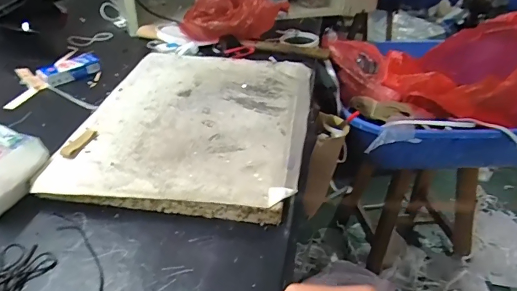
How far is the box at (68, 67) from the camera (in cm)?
74.7
